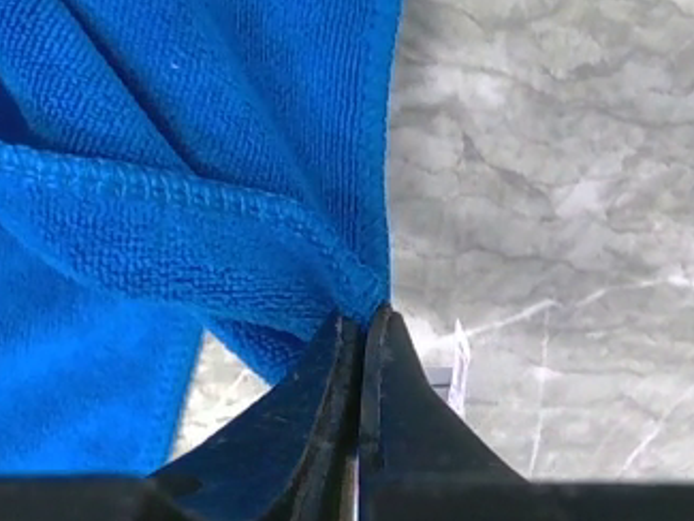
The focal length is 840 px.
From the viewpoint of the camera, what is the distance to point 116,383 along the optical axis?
20.6cm

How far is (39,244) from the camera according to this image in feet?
0.487

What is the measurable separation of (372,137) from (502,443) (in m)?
0.112

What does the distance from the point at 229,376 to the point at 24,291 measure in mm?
54

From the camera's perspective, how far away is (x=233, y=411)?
0.220 m

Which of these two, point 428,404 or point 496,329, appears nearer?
point 428,404

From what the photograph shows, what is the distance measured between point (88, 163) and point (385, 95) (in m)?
0.059

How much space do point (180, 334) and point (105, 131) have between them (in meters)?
0.068

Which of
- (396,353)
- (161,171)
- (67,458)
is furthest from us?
(67,458)

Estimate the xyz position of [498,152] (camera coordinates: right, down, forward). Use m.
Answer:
(0.037, -0.026, 0.202)

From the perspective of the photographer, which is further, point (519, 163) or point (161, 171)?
point (519, 163)

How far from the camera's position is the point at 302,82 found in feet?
0.544

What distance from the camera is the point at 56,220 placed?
147mm

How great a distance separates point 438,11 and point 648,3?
0.051 meters

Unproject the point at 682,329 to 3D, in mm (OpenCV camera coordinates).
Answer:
(94, 19, 231)

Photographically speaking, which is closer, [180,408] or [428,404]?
[428,404]

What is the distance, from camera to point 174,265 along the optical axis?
149 millimetres

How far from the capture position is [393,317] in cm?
14.4

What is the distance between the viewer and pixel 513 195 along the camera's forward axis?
0.679ft

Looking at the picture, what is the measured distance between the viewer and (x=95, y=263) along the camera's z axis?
148 millimetres

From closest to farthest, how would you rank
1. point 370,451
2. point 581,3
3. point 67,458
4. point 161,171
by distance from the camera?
point 370,451, point 161,171, point 581,3, point 67,458

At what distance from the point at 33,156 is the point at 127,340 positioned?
0.069m

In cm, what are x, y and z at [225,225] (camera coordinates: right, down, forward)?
(-2.1, -0.6, 14.9)
